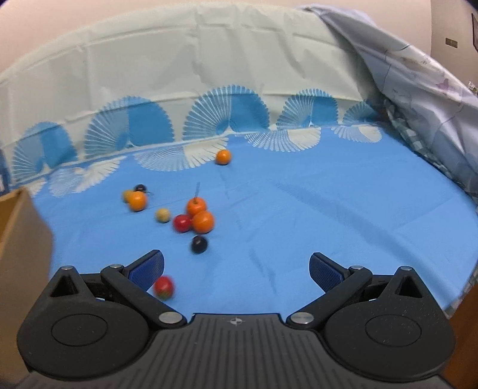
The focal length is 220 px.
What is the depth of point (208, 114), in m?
0.614
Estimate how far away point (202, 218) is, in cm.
36.2
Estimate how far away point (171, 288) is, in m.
0.272
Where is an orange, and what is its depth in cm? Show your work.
Pixel: (203, 220)
Edge pixels: (191, 222), (214, 222)
Apparent size = 214 - 191 = 23 px
Actual size ~ 3.7 cm
Distance = focal length * actual size / apparent size = 220 * 3.7 / 23 = 35.4 cm
